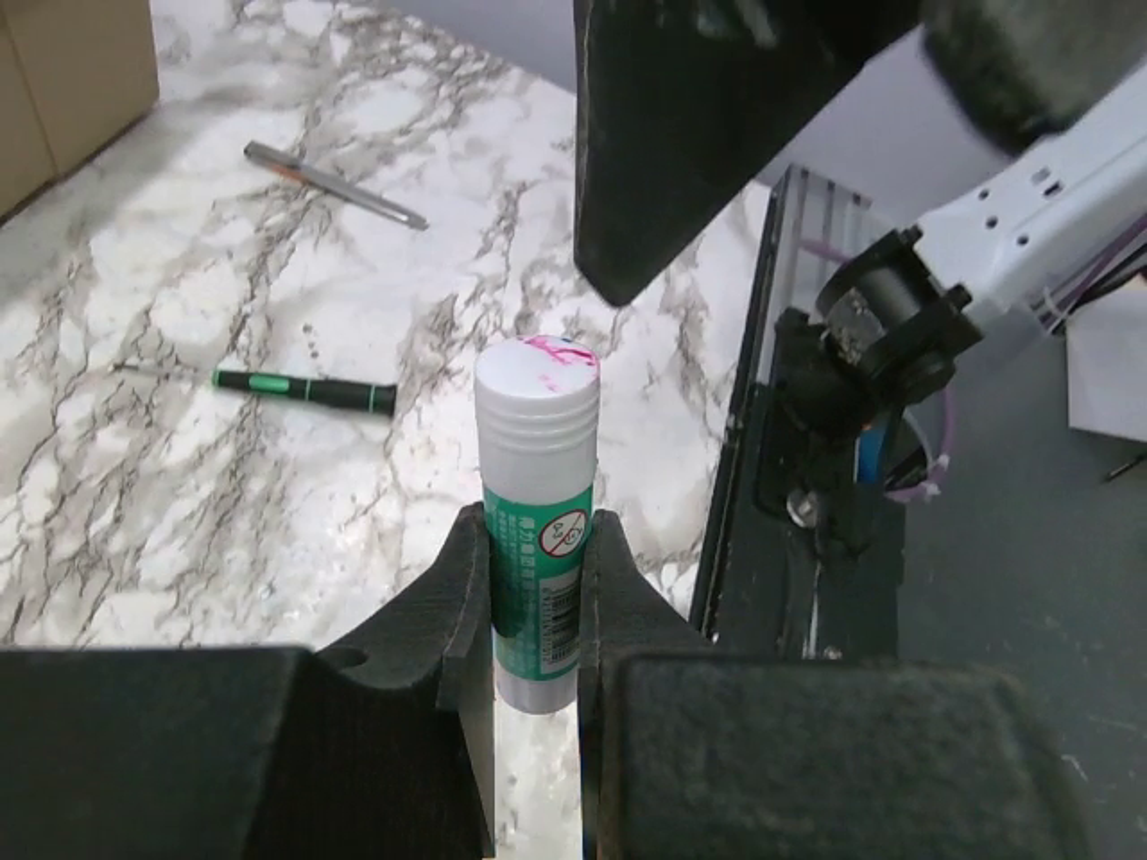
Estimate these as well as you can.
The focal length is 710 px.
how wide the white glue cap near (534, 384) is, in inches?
0.7
